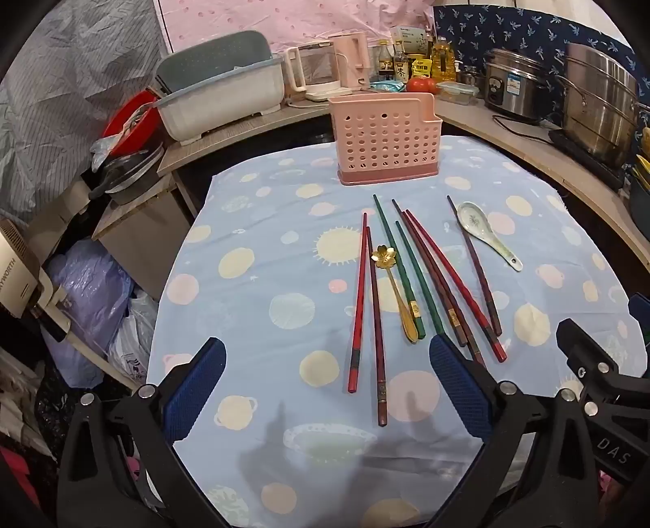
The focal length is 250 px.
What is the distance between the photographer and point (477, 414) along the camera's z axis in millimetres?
63

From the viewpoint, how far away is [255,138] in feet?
2.154

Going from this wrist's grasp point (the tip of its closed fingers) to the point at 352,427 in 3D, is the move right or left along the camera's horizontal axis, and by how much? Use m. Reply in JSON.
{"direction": "right", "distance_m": 0.022}

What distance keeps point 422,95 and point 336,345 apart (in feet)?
1.410

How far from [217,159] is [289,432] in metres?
0.717

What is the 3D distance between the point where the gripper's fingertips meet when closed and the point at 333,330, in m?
0.110

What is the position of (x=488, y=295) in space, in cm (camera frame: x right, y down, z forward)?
(17.4, 3.4, 22.7)

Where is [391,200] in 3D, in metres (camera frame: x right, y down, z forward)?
(0.102, -0.098, 0.369)

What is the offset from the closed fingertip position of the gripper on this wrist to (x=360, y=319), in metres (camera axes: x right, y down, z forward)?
(0.034, 0.019, 0.106)

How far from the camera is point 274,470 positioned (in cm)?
14.9

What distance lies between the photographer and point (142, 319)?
0.755m

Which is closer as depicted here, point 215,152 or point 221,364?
point 221,364

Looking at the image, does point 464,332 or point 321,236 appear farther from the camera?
point 321,236

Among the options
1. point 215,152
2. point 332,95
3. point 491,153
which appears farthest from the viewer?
point 332,95

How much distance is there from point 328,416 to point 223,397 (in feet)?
0.330

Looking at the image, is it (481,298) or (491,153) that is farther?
(491,153)

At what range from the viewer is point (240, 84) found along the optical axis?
55.0 cm

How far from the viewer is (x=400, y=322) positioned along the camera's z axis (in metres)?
0.230

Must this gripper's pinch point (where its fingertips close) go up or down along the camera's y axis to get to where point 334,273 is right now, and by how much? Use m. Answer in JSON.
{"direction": "up", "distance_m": 0.023}

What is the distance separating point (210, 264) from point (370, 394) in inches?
10.39

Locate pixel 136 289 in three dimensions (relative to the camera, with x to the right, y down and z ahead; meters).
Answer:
(-0.752, 0.104, 0.785)

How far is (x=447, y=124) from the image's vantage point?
1.946 feet

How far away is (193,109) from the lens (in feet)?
1.766

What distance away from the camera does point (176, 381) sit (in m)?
0.071

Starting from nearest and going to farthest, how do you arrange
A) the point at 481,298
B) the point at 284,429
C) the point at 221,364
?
the point at 221,364, the point at 284,429, the point at 481,298

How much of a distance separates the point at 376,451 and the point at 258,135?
76.7 cm

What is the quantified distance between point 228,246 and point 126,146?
64.6cm
